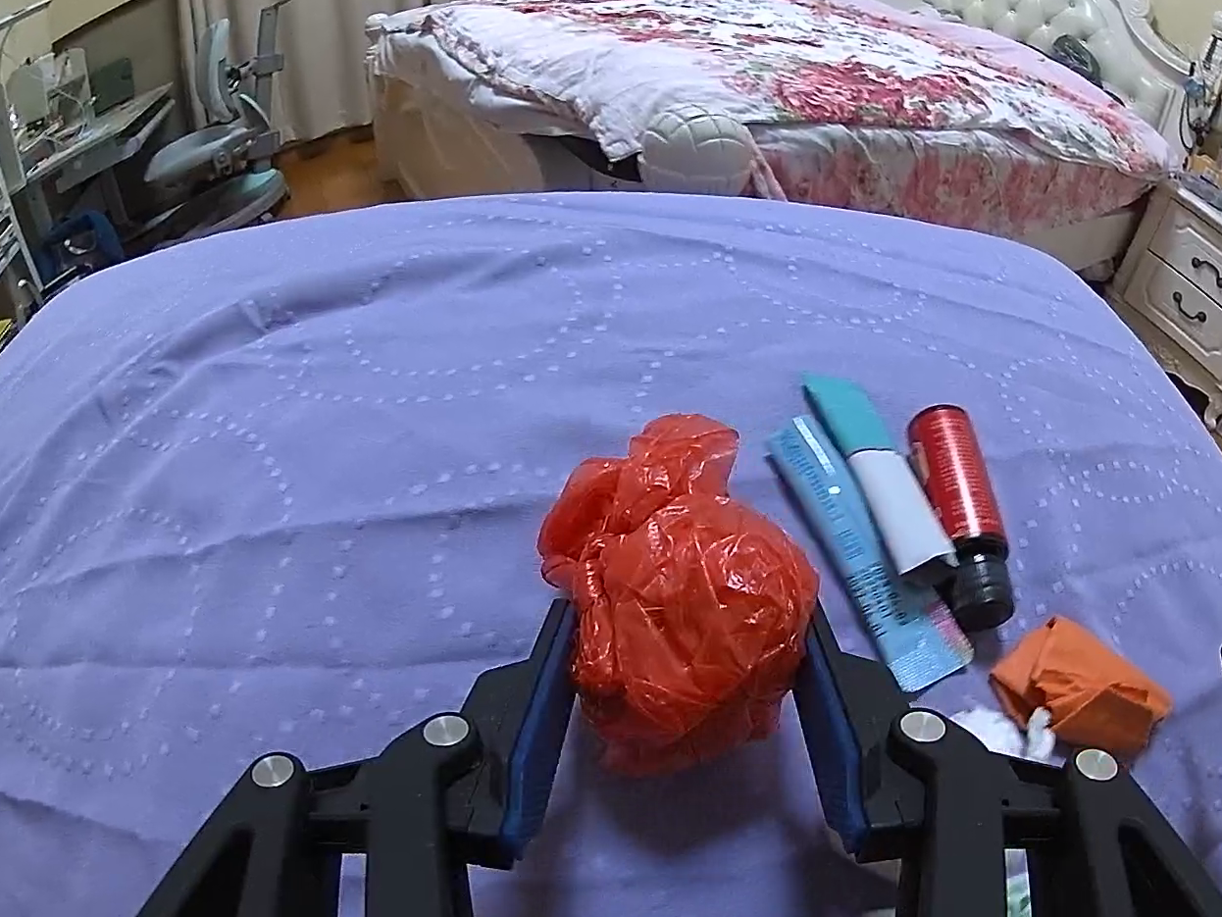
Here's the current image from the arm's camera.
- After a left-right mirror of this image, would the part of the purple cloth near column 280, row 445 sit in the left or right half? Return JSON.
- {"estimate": "right"}
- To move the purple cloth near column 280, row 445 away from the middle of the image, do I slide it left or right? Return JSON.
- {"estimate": "left"}
